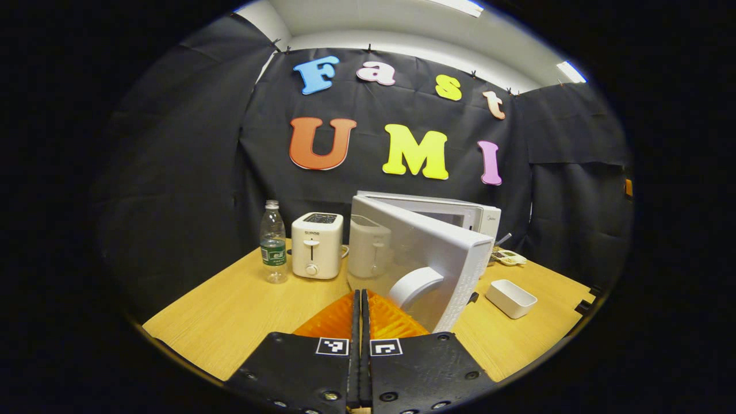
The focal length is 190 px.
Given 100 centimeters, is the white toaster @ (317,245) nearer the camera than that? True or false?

true

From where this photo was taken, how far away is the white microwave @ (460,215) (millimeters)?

about 400 millimeters

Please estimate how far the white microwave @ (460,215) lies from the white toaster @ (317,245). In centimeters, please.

about 34.8 centimeters

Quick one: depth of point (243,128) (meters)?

about 0.655 meters

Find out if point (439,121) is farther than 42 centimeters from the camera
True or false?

true

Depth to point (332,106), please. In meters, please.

about 0.765 meters

